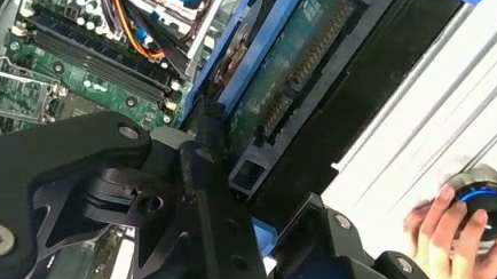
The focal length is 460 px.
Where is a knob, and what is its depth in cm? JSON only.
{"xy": [482, 205], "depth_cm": 46.7}
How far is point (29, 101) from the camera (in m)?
0.452
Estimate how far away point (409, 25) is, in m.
0.106
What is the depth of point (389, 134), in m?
0.477
